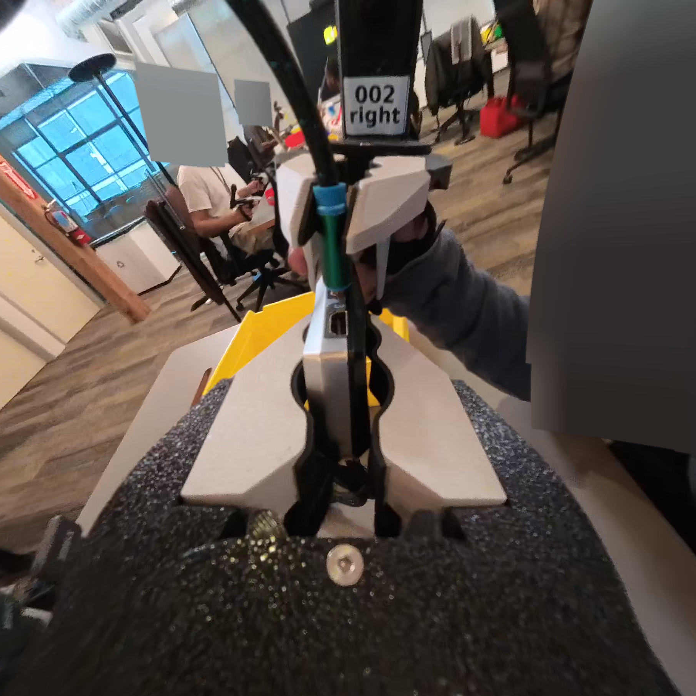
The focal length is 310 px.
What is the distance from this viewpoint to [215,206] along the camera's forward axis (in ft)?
6.120

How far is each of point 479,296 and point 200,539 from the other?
0.255 metres

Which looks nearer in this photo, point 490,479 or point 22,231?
point 490,479

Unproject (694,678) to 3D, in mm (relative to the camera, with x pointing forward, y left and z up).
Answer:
(201, -220, -211)

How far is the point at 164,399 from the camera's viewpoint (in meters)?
0.685

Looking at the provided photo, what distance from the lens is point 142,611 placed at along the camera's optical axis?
4.4 cm

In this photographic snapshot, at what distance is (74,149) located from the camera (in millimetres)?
4247

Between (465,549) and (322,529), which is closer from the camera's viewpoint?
(465,549)

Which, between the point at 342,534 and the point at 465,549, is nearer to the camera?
the point at 465,549

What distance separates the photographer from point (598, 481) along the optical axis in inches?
11.57

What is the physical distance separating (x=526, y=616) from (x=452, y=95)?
475.2 centimetres

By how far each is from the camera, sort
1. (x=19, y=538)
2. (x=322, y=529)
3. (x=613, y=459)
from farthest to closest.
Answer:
(x=19, y=538), (x=322, y=529), (x=613, y=459)

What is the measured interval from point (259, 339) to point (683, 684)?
2.002ft

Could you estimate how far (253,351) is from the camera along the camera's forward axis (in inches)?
23.11

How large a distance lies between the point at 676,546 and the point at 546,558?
0.315m

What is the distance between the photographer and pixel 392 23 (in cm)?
16.2

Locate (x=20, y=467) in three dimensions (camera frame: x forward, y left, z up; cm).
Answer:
(212.5, 229.3, -84.2)

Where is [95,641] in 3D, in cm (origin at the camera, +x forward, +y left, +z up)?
(4.1, 3.4, -4.0)

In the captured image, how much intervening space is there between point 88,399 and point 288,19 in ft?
20.244

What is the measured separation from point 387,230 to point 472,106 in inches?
215.63

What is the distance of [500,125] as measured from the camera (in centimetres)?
328.9

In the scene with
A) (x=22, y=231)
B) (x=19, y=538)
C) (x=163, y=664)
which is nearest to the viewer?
(x=163, y=664)

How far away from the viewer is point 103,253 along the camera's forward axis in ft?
12.715
